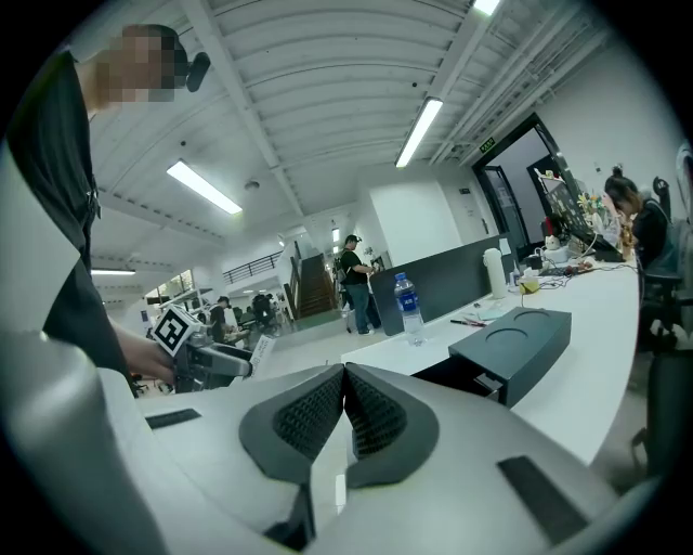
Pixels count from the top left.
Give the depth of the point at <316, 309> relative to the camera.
about 3.76 m
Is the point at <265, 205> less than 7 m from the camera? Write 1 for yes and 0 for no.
1
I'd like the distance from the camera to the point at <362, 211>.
about 3.14 m
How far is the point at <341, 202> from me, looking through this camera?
about 3.60 m
